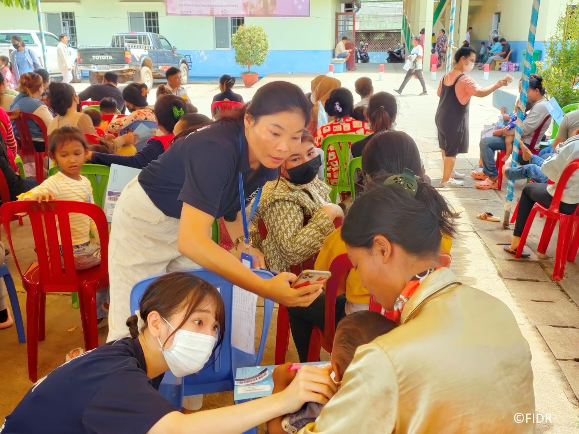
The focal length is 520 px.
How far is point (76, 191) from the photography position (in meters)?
2.98

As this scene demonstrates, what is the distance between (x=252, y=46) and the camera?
654 inches

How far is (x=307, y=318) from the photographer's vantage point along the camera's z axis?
231 centimetres

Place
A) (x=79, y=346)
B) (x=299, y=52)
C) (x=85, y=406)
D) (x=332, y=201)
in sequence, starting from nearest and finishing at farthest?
(x=85, y=406)
(x=79, y=346)
(x=332, y=201)
(x=299, y=52)

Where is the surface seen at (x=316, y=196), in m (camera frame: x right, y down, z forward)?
(0.13, -0.10, 2.58)

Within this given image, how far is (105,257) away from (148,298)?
1.19 m

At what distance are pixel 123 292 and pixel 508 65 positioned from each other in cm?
2093

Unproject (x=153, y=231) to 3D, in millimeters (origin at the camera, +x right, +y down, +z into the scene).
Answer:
(-508, 53, 1940)

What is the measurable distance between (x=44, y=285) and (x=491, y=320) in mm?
2197

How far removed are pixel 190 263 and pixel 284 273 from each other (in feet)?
2.05

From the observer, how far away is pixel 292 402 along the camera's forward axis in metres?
1.22

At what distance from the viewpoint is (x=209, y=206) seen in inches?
63.1

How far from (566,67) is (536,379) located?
5272mm

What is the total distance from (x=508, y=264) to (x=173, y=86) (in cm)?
443

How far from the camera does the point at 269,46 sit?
60.6 feet

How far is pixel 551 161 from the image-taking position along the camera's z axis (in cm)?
368

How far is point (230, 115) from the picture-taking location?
1.78 m

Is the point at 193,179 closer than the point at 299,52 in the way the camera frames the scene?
Yes

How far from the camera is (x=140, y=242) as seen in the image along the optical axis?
6.39ft

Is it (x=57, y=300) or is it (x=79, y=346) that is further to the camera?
(x=57, y=300)

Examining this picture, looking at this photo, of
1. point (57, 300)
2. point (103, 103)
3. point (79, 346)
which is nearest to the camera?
point (79, 346)

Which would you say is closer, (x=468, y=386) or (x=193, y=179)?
(x=468, y=386)

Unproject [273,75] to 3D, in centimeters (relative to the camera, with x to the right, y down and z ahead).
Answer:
(-58, -503, 1847)
